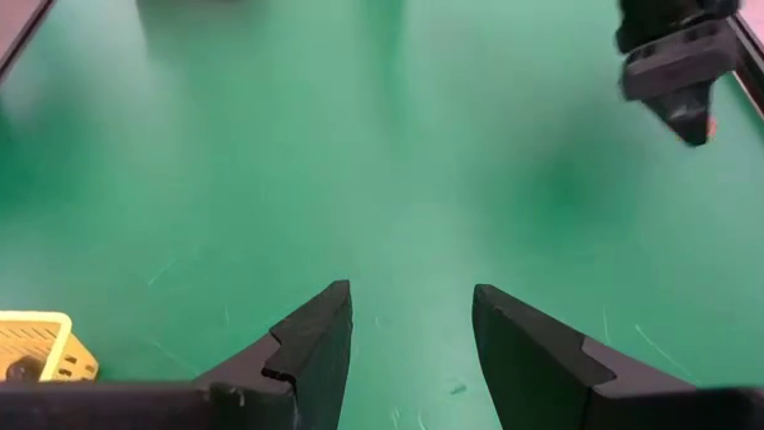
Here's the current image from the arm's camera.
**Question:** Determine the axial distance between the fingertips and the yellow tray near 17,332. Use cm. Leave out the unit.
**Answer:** 9.6

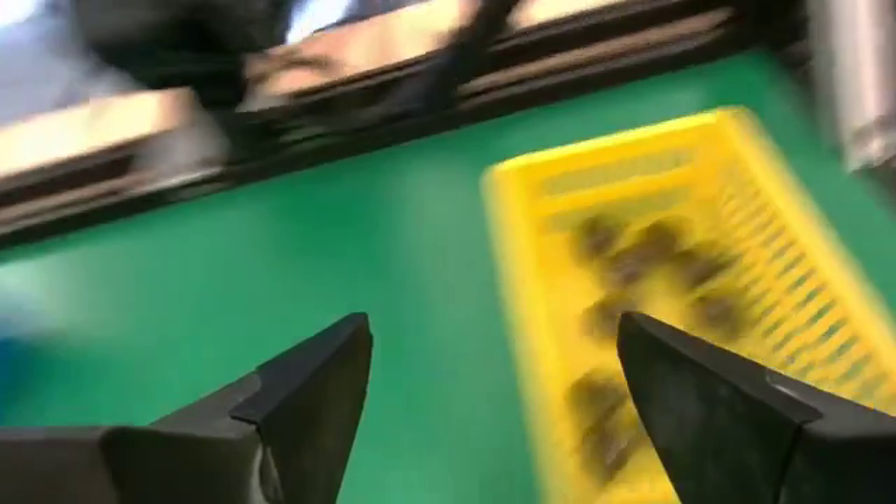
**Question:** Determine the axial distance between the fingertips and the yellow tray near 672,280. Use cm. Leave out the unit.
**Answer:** 10.5

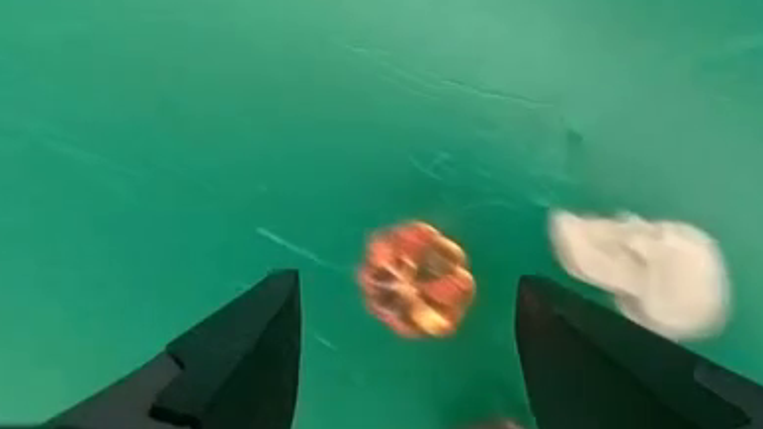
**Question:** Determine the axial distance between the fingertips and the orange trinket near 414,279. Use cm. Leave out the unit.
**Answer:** 2.9

